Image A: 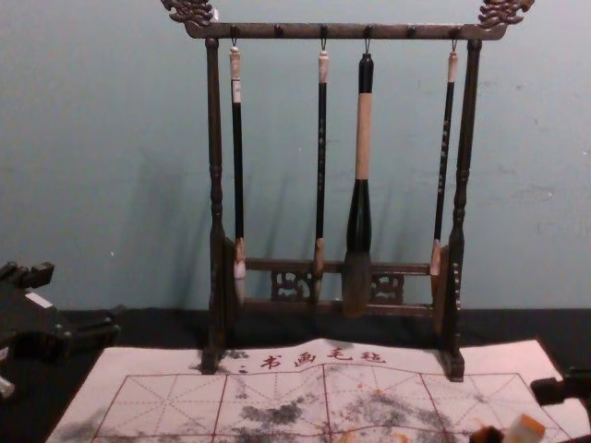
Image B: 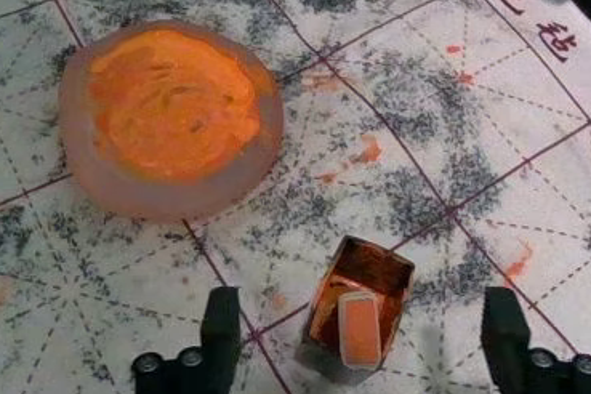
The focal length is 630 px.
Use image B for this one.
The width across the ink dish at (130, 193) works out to 0.093 m.
